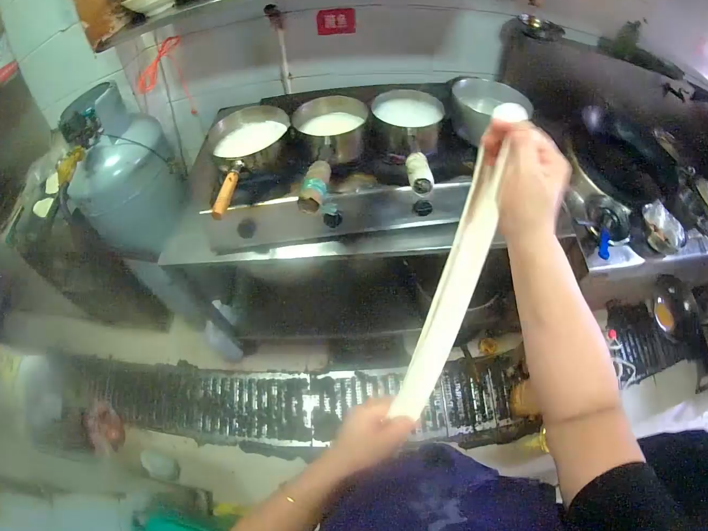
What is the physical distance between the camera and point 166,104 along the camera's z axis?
1.070 meters

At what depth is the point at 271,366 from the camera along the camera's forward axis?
55.88 inches

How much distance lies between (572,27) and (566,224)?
0.787m

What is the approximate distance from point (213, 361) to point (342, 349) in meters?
0.591

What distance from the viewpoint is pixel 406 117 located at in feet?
2.402

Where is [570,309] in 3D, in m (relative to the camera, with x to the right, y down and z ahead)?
(0.204, 0.044, 0.264)

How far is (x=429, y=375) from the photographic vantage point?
0.348 metres

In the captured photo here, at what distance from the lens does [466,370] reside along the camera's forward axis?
131.9 centimetres

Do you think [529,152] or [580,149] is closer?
[529,152]

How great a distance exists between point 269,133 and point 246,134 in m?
0.062

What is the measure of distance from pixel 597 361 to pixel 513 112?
0.880ft

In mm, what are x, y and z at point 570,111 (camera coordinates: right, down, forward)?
(765, -543, 901)

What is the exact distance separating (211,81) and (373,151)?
0.870 meters

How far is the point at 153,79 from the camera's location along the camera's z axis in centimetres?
97.2

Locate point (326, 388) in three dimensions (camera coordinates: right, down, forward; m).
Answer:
(-0.122, 0.527, 1.355)

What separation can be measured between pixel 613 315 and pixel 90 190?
7.456ft

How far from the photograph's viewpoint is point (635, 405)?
96.1 cm

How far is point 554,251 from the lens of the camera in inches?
10.50

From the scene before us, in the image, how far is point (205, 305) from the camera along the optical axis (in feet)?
3.942
